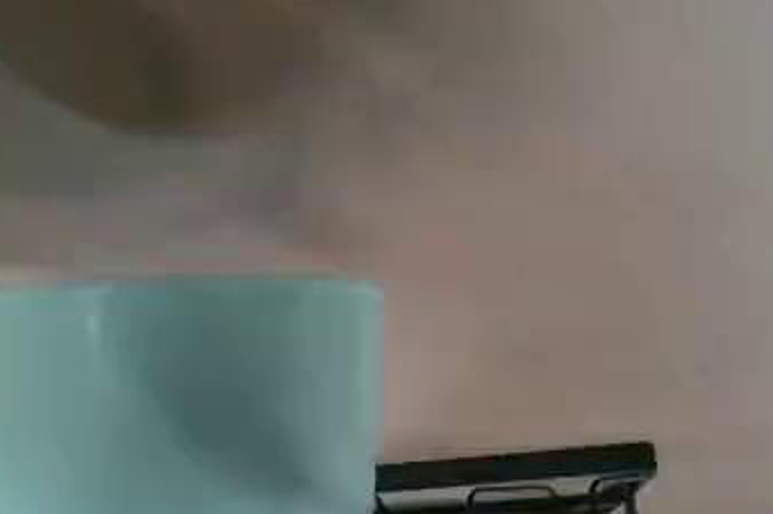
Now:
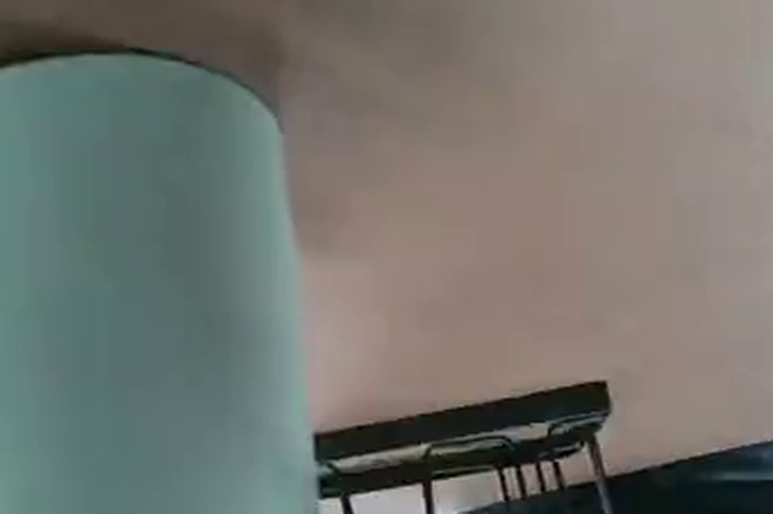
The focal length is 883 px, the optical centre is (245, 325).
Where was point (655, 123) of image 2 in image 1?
[759, 199]
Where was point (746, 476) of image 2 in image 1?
out of view
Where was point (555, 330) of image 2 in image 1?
[617, 386]
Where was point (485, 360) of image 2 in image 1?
[544, 409]
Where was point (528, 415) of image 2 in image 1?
[572, 467]
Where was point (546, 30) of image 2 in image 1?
[687, 107]
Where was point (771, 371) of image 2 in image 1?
out of view
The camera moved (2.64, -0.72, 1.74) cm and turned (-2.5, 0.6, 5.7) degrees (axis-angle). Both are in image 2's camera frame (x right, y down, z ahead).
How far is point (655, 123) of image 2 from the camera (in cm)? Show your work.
In image 1: (759, 199)
Lens distortion: small
With the camera's turn undone = (759, 199) rotated by (2.5, -0.6, -5.7) degrees = (734, 110)
Disparity in x = 734 - 655 = 79 px
Pixels from centre = 734 - 245 = 489 px
Depth = (focal length * move right - pixels from centre * move ahead) / disparity = (883 * 2.64 - 489 * 1.74) / 79 = (2331.12 - 850.86) / 79 = 1480.26 / 79 = 18.7 cm
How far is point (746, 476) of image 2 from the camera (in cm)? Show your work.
In image 1: out of view, so can't triangulate
Estimated depth: about 72.2 cm
